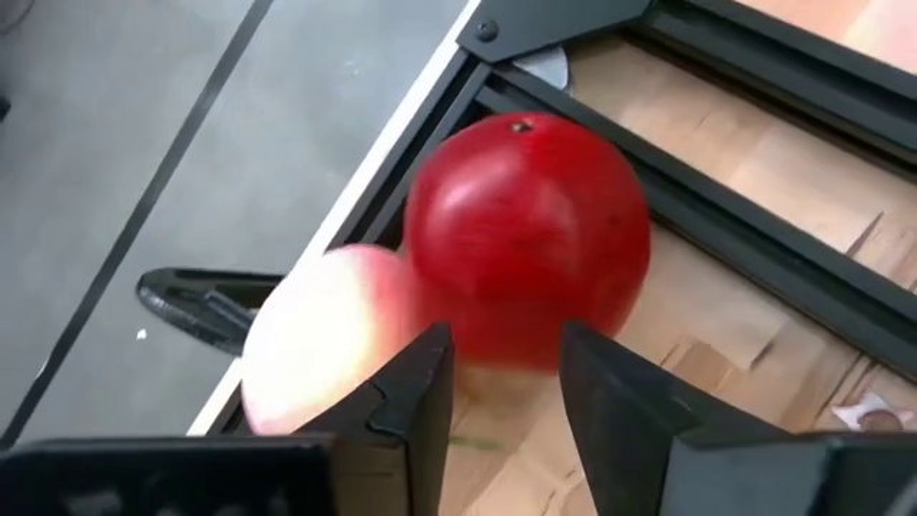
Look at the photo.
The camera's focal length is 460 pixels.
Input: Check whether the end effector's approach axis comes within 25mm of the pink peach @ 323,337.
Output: no
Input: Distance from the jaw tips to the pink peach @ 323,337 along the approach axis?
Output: 3.4cm
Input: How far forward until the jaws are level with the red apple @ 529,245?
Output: 2.0cm
